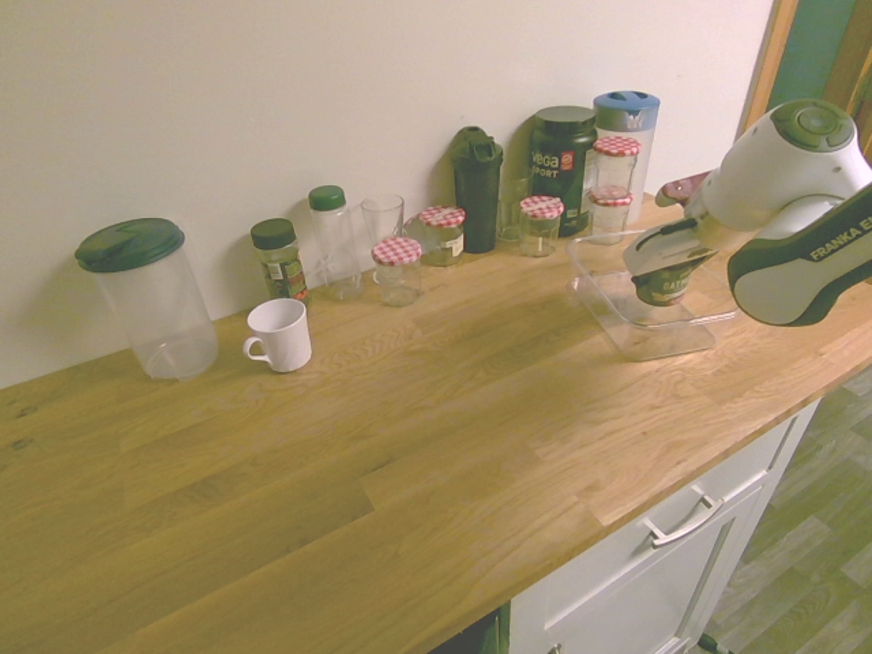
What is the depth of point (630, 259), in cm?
69.2
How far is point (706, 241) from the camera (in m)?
0.638
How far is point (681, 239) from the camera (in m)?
0.650
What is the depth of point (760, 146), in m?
0.513
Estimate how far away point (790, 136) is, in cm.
49.1
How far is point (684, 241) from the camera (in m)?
0.650
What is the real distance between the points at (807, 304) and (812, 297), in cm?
0.9
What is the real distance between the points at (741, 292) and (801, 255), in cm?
7.0
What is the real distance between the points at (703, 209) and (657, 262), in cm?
9.2
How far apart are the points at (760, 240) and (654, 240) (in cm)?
14.4
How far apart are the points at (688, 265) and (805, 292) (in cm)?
32.4
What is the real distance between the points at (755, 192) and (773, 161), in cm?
4.0
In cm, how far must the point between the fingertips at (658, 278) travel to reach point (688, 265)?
4.6
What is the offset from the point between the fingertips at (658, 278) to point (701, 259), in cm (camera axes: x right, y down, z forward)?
3.6, -2.2, -5.8
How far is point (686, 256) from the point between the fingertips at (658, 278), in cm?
12.4
